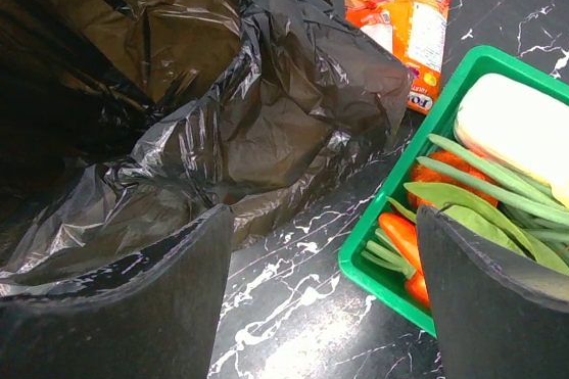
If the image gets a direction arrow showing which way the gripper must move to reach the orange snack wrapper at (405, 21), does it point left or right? right
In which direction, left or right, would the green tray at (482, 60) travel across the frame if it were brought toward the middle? left
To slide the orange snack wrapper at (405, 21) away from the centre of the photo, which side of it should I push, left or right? left
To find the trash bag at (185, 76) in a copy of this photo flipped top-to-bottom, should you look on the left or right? left
